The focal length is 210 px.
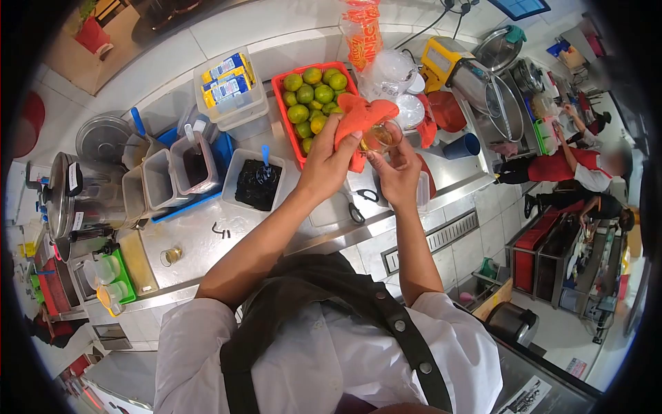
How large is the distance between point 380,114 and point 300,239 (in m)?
0.451

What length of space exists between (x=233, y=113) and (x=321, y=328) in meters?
0.452

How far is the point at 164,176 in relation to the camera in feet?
1.680

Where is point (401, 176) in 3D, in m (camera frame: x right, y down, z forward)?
(0.108, -0.052, 0.326)

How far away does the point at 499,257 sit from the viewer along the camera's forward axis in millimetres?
1669

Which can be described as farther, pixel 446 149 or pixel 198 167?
pixel 446 149

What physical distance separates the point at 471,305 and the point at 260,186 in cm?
162.8

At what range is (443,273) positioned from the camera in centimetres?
160.2

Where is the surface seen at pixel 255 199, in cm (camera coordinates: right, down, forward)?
(-21.5, -2.6, 55.9)

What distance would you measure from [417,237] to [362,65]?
0.484 m

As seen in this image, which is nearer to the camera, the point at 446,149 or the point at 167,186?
the point at 167,186

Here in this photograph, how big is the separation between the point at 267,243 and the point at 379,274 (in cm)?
133.2

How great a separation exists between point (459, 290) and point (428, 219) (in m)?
0.795

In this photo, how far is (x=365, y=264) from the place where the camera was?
148.9cm

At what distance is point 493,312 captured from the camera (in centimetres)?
112.0

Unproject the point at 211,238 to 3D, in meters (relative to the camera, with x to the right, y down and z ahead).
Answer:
(-0.384, 0.093, 0.589)

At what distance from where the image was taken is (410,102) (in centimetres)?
53.1

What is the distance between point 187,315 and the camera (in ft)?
0.732

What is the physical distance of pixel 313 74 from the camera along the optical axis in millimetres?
536

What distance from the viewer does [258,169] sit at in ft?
1.783
